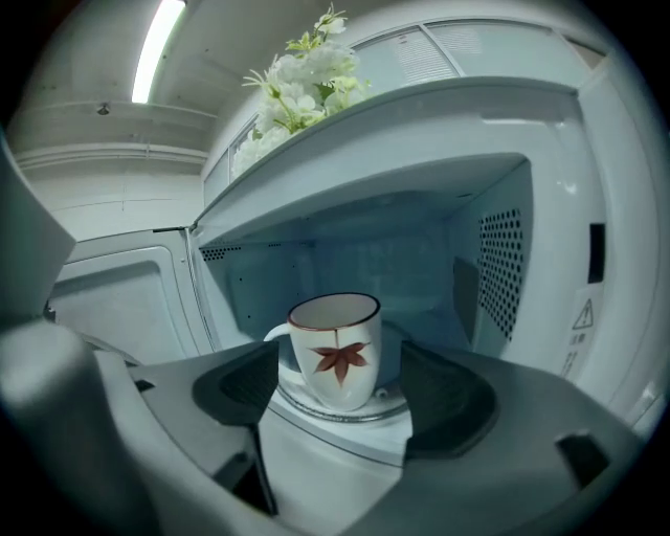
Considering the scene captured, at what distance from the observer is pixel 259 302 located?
0.257m

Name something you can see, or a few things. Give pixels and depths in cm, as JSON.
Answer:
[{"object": "white cup", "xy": [336, 351], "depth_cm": 9.2}]

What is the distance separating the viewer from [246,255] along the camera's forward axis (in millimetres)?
231

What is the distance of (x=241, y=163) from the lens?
0.344 feet

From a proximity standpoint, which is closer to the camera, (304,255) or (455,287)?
(455,287)

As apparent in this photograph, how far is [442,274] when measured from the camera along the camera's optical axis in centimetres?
24.7

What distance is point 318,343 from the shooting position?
9.3cm

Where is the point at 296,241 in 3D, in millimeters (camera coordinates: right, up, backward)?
(-82, 54, -333)

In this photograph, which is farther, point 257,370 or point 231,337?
point 231,337

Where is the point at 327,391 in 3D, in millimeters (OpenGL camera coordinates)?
(-6, -97, -104)

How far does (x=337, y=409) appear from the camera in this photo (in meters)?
0.113

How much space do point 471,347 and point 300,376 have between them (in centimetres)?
15.4

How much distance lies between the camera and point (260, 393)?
0.063 meters

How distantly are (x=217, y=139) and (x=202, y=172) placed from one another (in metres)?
0.729

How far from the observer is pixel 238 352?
63 millimetres

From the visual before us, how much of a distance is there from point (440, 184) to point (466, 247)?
0.340 ft

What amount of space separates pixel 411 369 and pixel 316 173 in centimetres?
10.6

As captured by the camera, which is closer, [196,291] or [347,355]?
[347,355]
